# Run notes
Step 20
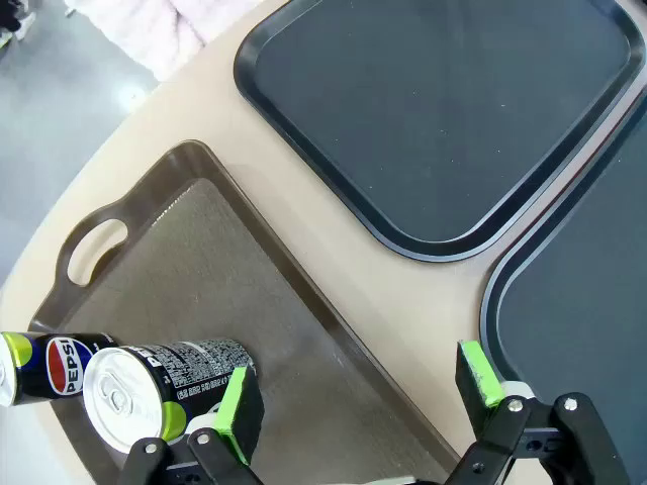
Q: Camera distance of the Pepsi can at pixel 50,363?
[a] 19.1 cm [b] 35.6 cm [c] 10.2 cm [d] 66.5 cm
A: [a] 19.1 cm
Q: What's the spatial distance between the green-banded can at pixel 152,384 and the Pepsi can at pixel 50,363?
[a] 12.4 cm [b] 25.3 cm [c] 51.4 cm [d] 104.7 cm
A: [a] 12.4 cm
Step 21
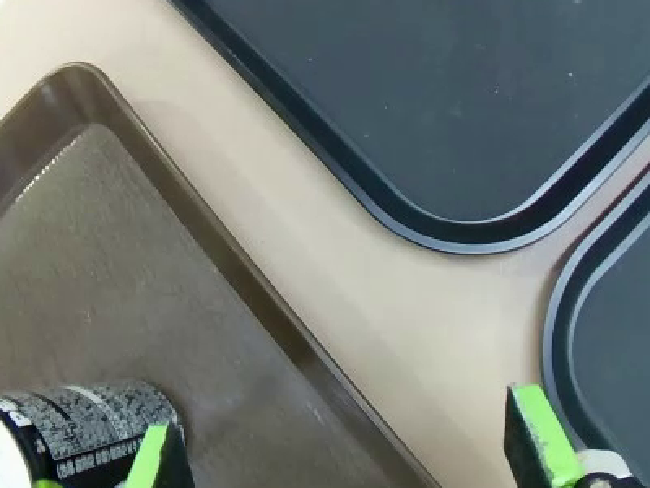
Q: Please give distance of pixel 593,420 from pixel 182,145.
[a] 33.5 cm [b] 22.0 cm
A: [b] 22.0 cm
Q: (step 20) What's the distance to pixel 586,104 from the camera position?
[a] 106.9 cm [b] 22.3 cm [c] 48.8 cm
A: [b] 22.3 cm
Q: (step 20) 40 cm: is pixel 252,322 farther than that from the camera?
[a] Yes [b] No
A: [b] No
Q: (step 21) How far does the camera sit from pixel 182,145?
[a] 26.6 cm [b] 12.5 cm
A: [a] 26.6 cm
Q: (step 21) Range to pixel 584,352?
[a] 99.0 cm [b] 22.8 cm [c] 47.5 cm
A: [b] 22.8 cm
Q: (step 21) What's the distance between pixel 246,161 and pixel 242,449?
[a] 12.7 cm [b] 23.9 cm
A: [a] 12.7 cm
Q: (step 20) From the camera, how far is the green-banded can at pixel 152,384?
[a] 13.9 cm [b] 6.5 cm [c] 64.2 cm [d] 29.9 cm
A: [a] 13.9 cm
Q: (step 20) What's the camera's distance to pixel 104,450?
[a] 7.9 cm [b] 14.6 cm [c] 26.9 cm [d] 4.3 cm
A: [c] 26.9 cm
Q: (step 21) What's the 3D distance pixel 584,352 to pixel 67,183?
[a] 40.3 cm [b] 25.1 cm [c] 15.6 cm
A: [b] 25.1 cm
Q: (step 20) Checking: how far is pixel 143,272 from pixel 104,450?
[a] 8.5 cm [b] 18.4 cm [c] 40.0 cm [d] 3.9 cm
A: [b] 18.4 cm
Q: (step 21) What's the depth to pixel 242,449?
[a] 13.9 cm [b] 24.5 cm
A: [b] 24.5 cm
